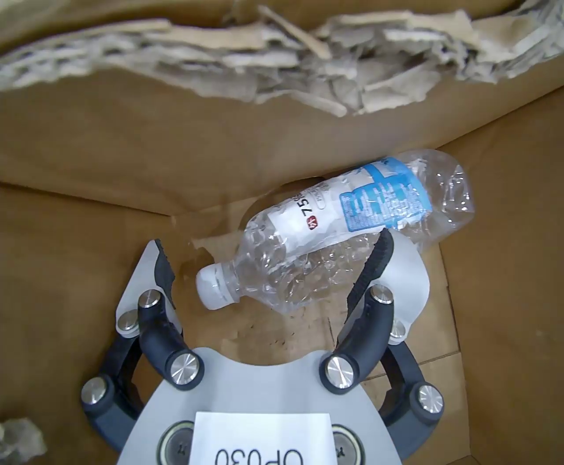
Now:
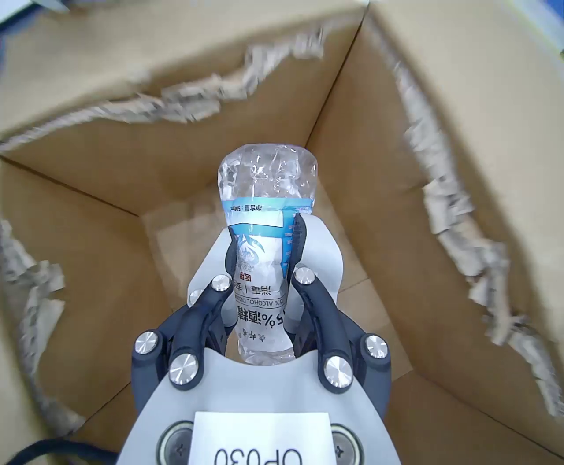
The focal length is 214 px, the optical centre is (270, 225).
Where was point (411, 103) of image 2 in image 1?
out of view
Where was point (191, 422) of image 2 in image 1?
on the gripper
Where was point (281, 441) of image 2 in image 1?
on the gripper
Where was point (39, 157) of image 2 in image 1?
out of view
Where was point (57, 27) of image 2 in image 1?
out of view
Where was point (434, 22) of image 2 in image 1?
out of view
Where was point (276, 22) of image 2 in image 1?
out of view
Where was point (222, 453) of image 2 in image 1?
on the gripper
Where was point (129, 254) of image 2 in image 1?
hidden
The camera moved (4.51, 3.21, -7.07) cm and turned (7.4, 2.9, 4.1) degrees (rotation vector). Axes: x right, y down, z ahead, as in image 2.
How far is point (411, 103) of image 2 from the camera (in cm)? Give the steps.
Match in image 1: out of view, so can't triangulate
Estimated depth ~ 11.3 cm
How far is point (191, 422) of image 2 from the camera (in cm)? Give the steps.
Match in image 1: it moves with the camera, so can't triangulate
Estimated depth ~ 5.0 cm
